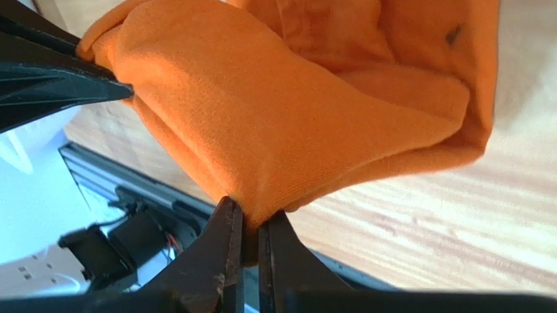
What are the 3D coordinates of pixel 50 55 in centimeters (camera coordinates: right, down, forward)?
(-9.6, -4.3, 19.4)

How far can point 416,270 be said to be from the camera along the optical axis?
13.08 inches

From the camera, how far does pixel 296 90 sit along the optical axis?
16.3cm

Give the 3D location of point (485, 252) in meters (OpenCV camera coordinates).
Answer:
(0.120, 0.055, 0.280)

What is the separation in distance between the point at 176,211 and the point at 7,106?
0.377 meters

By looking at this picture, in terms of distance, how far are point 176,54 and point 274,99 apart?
0.043 meters

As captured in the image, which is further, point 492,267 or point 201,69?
point 492,267

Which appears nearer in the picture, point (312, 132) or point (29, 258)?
point (312, 132)

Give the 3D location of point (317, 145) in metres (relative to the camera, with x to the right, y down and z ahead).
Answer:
(0.012, -0.003, 0.148)

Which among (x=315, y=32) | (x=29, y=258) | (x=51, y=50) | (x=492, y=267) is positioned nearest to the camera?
(x=51, y=50)

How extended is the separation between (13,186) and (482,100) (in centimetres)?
78.9

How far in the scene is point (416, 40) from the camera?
226mm

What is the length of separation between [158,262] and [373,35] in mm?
486

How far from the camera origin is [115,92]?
224 millimetres

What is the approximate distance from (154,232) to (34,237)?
36.6cm

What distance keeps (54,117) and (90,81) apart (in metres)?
0.407

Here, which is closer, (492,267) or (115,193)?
(492,267)

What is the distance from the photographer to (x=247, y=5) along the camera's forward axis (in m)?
0.264

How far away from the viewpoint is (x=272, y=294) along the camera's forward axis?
78 mm

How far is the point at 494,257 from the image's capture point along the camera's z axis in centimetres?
27.7

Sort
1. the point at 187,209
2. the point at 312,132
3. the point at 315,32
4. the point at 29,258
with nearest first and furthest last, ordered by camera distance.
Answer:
the point at 312,132
the point at 315,32
the point at 29,258
the point at 187,209

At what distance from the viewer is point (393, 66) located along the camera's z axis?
0.766ft

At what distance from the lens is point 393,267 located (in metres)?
0.347
